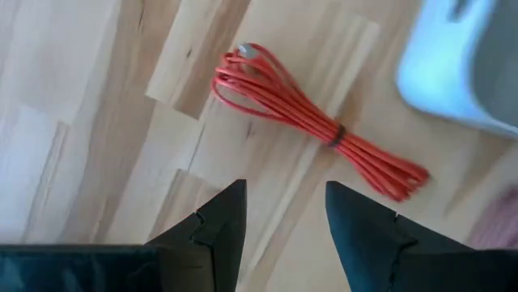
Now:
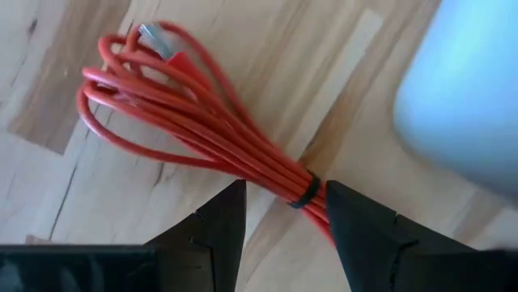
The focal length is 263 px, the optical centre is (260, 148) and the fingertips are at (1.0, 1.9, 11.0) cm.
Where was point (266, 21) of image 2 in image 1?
[308, 32]
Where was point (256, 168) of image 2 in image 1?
[305, 120]
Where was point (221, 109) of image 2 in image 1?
[282, 85]
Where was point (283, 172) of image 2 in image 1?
[323, 123]
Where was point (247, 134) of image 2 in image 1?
[300, 96]
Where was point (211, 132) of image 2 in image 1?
[279, 97]
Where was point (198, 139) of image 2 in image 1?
[272, 102]
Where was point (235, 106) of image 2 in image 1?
[291, 83]
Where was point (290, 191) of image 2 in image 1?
[326, 135]
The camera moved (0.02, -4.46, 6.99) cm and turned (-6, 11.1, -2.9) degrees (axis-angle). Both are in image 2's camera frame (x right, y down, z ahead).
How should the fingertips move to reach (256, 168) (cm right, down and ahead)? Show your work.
In image 1: (305, 120)
Lens distortion: small
Without the rotation = (305, 120) rotated by (6, -11.1, 2.9) degrees = (256, 93)
Disparity in y = 93 - 168 = -75 px
Pixels from centre = 93 - 148 = -55 px
Depth = (focal length * move down - pixels from centre * move ahead) / disparity = (263 * (-4.46) - (-55) * 6.99) / (-75) = (-1172.98 - (-384.45)) / (-75) = -788.53 / (-75) = 10.5 cm
Right of the camera = (x - centre x) * depth / focal length = (256 - 260) * 10.5 / 263 = -0.2 cm
Down from the camera = (y - centre y) * depth / focal length = (168 - 148) * 10.5 / 263 = 0.8 cm
Offset = (right, down, depth) - fingertips = (-0.2, 0.8, 10.5) - (1.0, 1.9, 11.0) = (-1.2, -1.1, -0.5) cm
Is that point where the fingertips would close? maybe
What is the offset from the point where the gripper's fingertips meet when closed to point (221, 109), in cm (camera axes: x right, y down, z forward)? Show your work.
In image 1: (282, 85)
Lens distortion: small
Without the rotation = (282, 85) rotated by (6, -11.1, 2.9) degrees = (235, 55)
Disparity in y = 55 - 109 = -54 px
Pixels from centre = 55 - 148 = -93 px
Depth = (focal length * move down - pixels from centre * move ahead) / disparity = (263 * (-4.46) - (-93) * 6.99) / (-54) = (-1172.98 - (-650.07)) / (-54) = -522.91 / (-54) = 9.7 cm
Right of the camera = (x - centre x) * depth / focal length = (221 - 260) * 9.7 / 263 = -1.4 cm
Down from the camera = (y - centre y) * depth / focal length = (109 - 148) * 9.7 / 263 = -1.4 cm
Offset = (right, down, depth) - fingertips = (-1.4, -1.4, 9.7) - (1.0, 1.9, 11.0) = (-2.4, -3.3, -1.3) cm
Is that point where the fingertips would close? no
